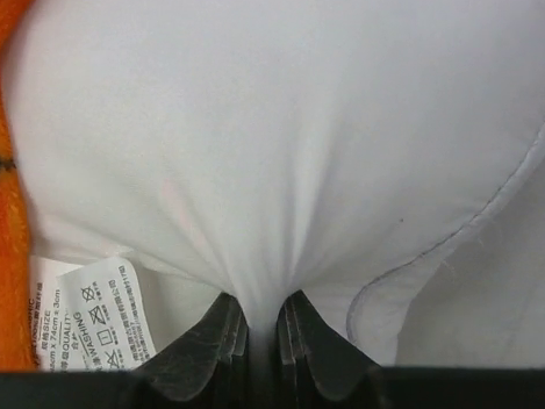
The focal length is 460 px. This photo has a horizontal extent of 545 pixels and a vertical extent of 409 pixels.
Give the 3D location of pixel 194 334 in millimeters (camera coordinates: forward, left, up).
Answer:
(96, 17, -28)

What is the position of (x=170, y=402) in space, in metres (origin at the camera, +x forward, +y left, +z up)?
(0.041, 0.009, -0.018)

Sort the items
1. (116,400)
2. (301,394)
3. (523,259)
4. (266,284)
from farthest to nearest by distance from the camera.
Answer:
(523,259)
(266,284)
(301,394)
(116,400)

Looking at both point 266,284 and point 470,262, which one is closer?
point 266,284

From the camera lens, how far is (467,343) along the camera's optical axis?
27.5 cm

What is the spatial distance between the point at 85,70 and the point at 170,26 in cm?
2.9

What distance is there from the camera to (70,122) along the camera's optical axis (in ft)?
0.455

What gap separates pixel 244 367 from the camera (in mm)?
99

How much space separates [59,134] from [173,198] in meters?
0.043

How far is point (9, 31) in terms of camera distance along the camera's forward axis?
0.142 metres

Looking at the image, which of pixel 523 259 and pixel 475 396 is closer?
pixel 475 396

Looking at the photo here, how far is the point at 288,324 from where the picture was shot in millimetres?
105

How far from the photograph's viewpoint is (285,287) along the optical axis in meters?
0.121

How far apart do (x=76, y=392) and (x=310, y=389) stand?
4.3 centimetres

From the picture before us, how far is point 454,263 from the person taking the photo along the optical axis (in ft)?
0.933

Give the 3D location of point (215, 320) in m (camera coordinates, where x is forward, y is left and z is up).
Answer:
(0.105, 0.013, -0.027)

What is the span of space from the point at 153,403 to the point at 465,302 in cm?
27.7

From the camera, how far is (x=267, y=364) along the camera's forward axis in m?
0.109

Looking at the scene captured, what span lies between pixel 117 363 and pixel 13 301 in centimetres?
4.0

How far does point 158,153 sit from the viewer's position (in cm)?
13.3

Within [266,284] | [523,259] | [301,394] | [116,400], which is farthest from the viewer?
[523,259]

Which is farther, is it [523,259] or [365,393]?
[523,259]
